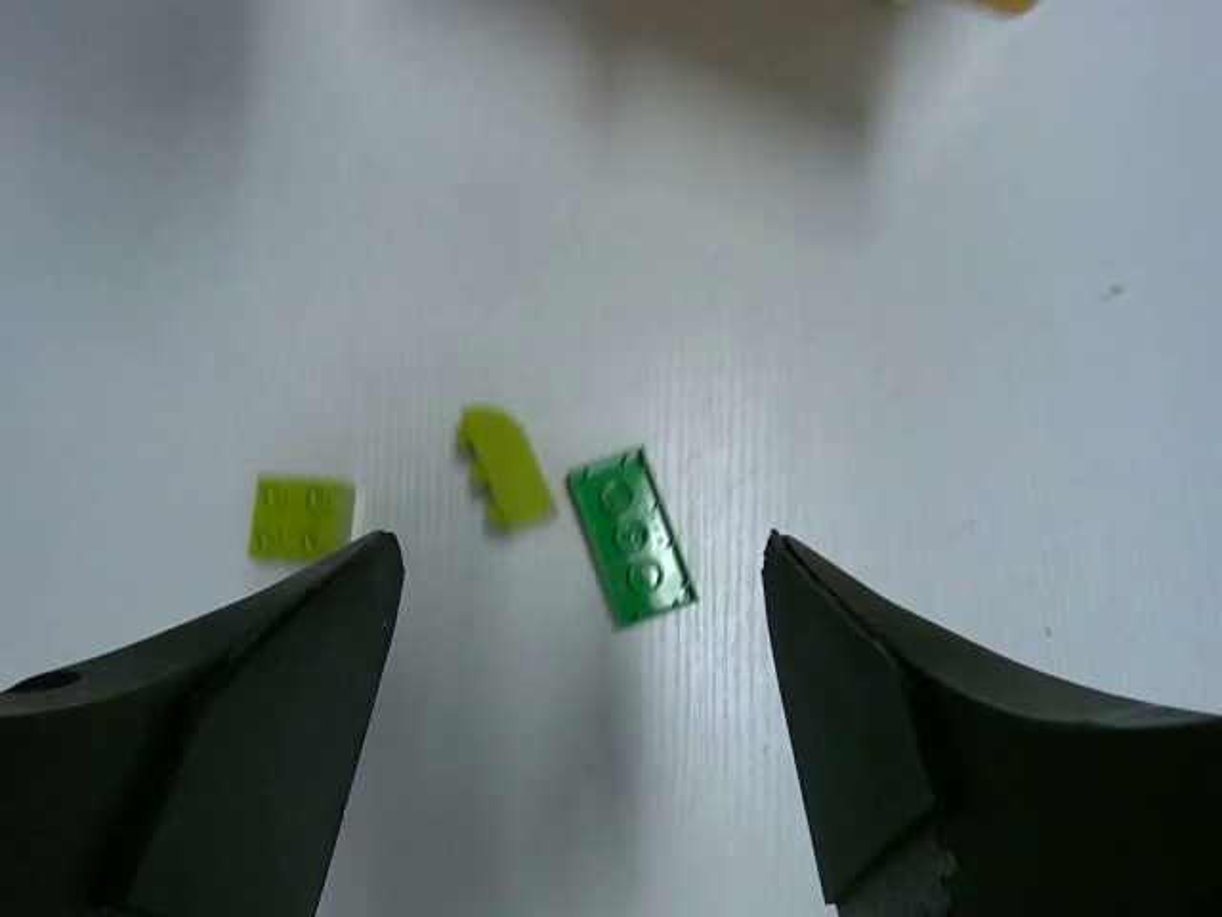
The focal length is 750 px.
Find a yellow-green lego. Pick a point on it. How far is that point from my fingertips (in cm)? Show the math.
Where the fingertips would meet: pixel (579, 553), depth ≈ 14.9 cm
Yellow-green lego: pixel (506, 472), depth ≈ 27.0 cm
Ahead = object depth - fingertip depth = 27.0 - 14.9 = 12.1 cm
Right of the fingertips ≈ -3.1 cm
Down from the fingertips ≈ -1.6 cm
Total distance = √(ahead² + right² + down²) = √(12.1² + (-3.1)² + (-1.6)²) = 12.6 cm
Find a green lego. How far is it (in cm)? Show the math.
Position in the image: (631, 533)
Opposite edges: (603, 458), (658, 612)
Span in the image = √((658 - 603)² + (612 - 458)²) = 164 px
Actual span ≈ 6.3 cm
Depth = focal length · actual span / span in the image = 750 · 6.3 / 164 = 28.8 cm
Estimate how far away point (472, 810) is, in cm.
27.9
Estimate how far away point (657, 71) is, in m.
0.334
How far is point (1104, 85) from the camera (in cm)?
34.4
